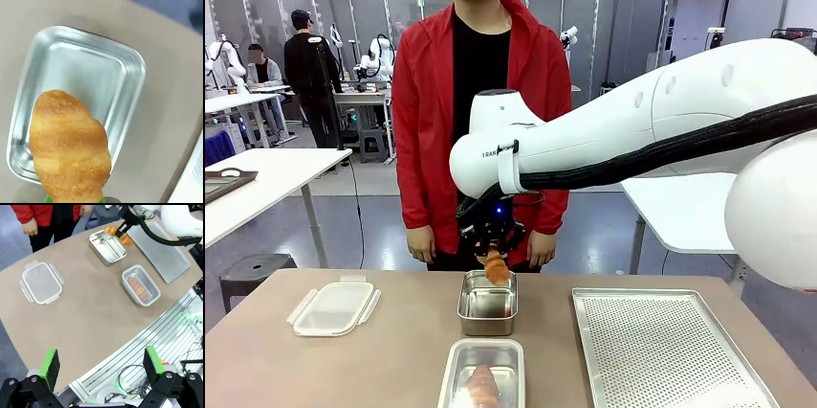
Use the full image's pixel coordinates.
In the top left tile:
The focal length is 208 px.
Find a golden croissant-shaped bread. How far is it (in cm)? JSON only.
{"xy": [69, 157], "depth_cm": 10.2}
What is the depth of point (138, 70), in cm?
21.6
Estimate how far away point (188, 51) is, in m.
0.26
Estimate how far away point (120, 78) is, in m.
0.26
